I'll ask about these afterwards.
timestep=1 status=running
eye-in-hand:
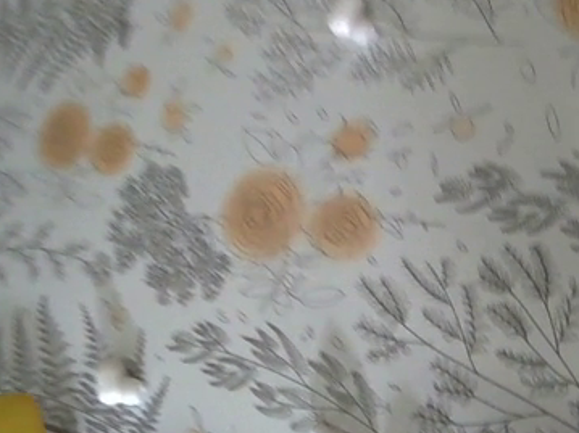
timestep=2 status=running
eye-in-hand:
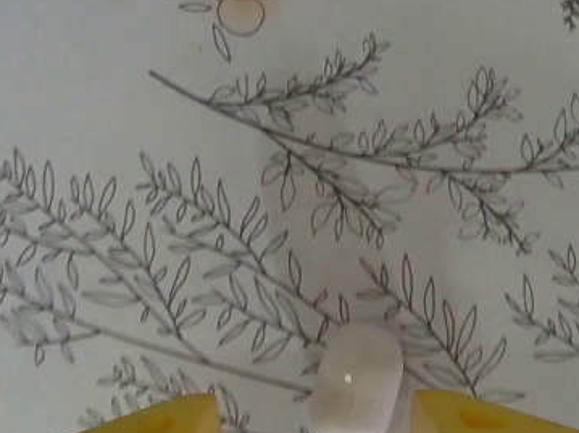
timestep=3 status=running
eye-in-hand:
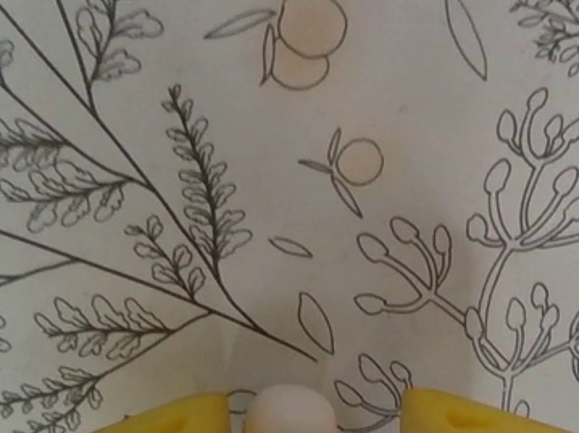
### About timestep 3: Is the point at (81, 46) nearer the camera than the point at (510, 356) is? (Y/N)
Y

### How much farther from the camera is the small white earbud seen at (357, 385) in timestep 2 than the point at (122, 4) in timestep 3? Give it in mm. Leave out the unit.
36

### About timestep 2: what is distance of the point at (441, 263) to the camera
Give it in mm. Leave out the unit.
118

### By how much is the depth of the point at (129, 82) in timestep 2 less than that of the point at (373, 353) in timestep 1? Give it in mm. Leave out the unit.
138

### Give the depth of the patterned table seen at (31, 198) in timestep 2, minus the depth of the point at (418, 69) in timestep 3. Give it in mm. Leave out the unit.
30

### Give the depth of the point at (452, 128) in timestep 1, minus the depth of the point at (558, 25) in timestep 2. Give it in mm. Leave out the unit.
139

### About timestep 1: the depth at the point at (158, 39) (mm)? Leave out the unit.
346

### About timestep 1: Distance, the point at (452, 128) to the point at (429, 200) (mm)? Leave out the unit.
32

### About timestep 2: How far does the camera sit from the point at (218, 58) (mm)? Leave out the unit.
116

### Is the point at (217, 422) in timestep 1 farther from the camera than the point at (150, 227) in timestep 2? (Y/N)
Y

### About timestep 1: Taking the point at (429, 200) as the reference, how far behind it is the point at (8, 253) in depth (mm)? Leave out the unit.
115

